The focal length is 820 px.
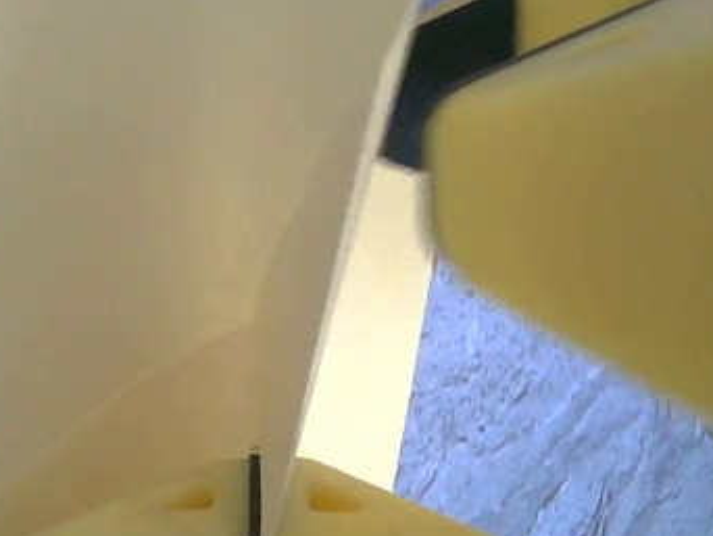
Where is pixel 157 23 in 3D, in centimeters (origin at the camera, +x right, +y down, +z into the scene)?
(-2.5, -3.0, 9.7)

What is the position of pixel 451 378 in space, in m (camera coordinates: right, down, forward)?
(0.017, 0.020, 0.154)

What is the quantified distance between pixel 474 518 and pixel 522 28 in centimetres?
9.6

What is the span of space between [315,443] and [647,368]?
0.242 feet

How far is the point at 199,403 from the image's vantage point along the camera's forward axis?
0.10 metres

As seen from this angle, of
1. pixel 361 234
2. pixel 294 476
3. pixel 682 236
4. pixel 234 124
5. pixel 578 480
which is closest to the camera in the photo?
pixel 682 236

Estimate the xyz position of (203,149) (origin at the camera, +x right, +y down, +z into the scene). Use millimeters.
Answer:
(-20, -15, 103)

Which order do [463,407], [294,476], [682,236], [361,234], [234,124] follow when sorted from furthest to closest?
[463,407], [361,234], [234,124], [294,476], [682,236]

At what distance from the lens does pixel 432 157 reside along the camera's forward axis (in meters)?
0.07

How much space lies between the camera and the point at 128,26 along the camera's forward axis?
0.09 m

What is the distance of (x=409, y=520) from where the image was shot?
0.08 metres

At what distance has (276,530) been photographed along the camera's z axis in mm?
74

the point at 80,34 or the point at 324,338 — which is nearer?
the point at 80,34

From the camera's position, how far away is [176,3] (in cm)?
9.9

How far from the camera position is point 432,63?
0.11 metres

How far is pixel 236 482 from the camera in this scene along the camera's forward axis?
8.3cm

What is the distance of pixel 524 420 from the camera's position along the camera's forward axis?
0.18m

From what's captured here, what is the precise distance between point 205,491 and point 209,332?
0.088ft

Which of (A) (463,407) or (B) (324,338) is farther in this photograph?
(A) (463,407)

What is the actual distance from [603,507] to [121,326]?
6.02 inches

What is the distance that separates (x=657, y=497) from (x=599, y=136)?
0.21m

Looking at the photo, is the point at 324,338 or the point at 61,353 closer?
the point at 61,353

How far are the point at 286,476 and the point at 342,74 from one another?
65mm
